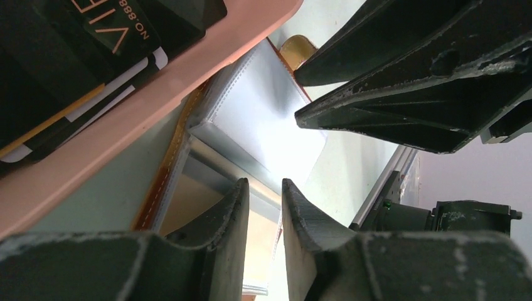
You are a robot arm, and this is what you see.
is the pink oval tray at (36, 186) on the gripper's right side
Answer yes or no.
no
